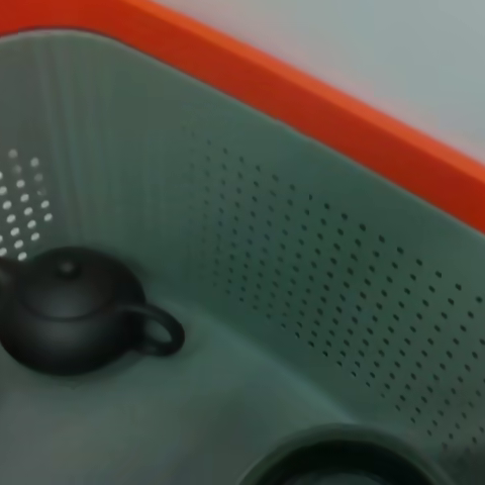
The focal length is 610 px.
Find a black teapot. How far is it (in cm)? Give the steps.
Position in the image: (72, 310)
Edge pixels: (78, 248), (93, 369)
Size in the image = √((93 - 78)² + (369 - 248)²) = 122 px
Physical size ≈ 7.0 cm
Distance = focal length × physical size / size in the image = 610 × 7.0 / 122 = 35.0 cm
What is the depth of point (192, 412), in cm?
35.3
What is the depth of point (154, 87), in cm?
30.1
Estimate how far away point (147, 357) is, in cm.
37.4
